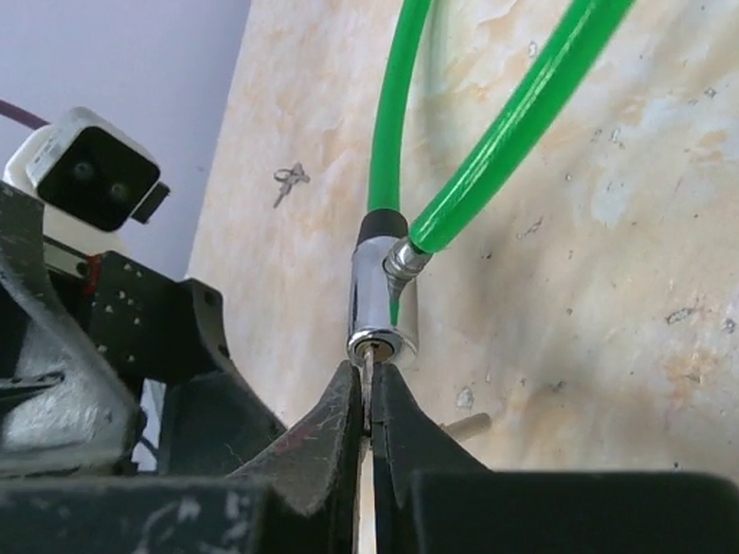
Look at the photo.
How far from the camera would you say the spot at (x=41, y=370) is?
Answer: about 6.4 in
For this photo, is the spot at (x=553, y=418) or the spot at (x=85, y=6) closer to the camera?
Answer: the spot at (x=553, y=418)
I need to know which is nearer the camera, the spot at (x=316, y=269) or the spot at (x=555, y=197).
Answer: the spot at (x=555, y=197)
